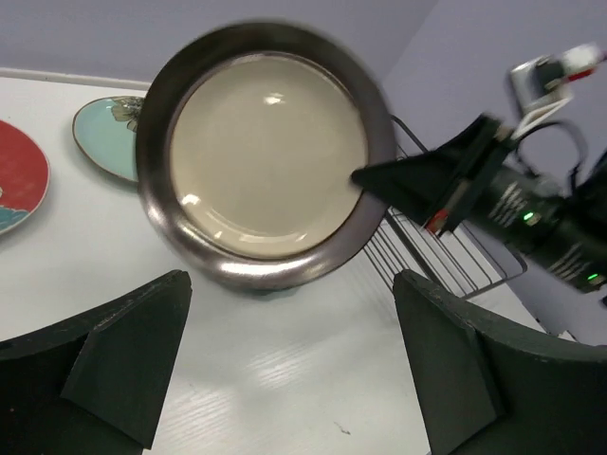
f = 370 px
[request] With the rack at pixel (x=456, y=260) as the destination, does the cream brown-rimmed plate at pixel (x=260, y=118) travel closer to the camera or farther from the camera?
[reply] farther
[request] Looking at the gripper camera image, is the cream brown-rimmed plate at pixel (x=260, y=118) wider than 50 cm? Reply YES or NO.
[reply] NO
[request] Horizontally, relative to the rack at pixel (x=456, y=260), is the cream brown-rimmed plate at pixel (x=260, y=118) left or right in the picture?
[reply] left
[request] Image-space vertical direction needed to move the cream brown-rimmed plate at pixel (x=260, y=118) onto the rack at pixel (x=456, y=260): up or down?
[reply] down
